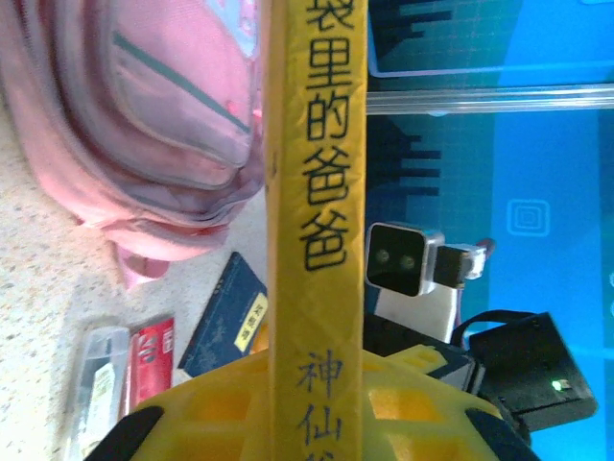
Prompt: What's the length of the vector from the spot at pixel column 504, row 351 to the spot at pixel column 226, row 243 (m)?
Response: It's about 0.389 m.

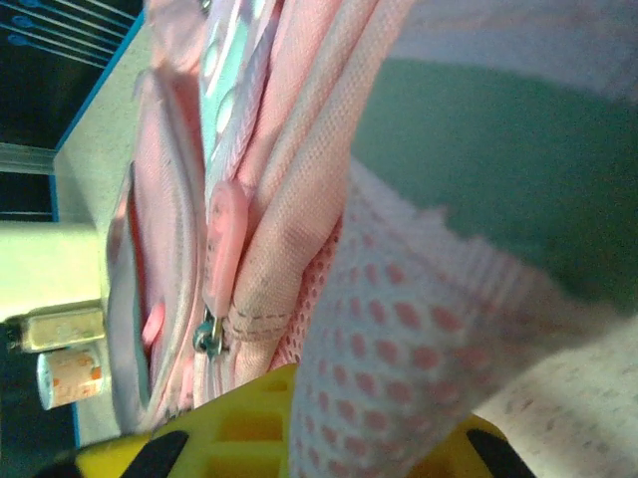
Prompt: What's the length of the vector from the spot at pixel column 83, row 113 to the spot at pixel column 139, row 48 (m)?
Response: It's about 0.243 m.

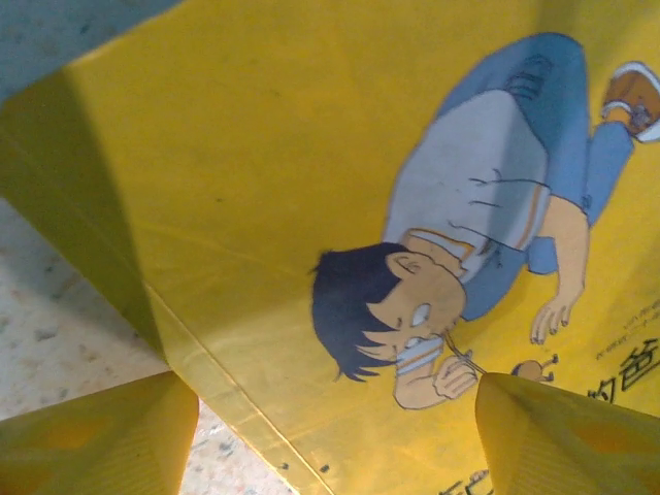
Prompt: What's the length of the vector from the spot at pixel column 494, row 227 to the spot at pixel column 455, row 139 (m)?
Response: It's about 0.023 m.

